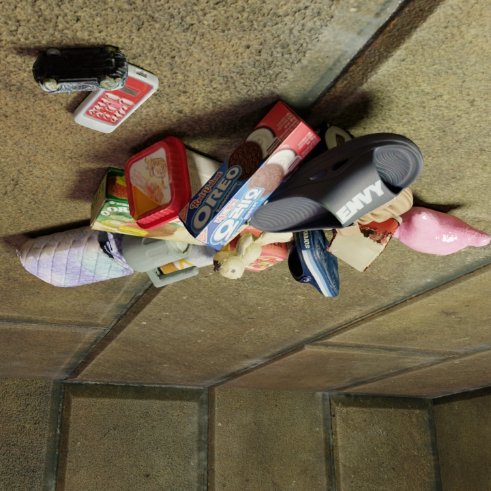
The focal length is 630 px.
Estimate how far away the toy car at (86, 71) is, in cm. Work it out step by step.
Edges: (32, 71), (128, 66)
Real size parallel to the image plane ≈ 10.7 cm
Size in pixels = √((128 − 32)² + (71 − 66)²) = 96 px
Depth = focal length × real size / size in pixels = 630 × 10.7 / 96 = 70.2 cm
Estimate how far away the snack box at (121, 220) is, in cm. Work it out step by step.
Edges: (90, 225), (201, 242)
Real size parallel to the image plane ≈ 18.7 cm
Size in pixels = √((201 − 90)² + (242 − 225)²) = 112 px
Depth = focal length × real size / size in pixels = 630 × 18.7 / 112 = 105.2 cm
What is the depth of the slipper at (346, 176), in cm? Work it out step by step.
Edges: (265, 231), (413, 142)
Real size parallel to the image plane ≈ 23.0 cm
Size in pixels = √((413 − 265)² + (231 − 142)²) = 173 px
Depth = focal length × real size / size in pixels = 630 × 23.0 / 173 = 83.8 cm
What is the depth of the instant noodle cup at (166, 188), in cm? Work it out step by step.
Edges: (200, 154), (140, 227)
Real size parallel to the image plane ≈ 13.8 cm
Size in pixels = √((200 − 140)² + (227 − 154)²) = 94 px
Depth = focal length × real size / size in pixels = 630 × 13.8 / 94 = 92.5 cm
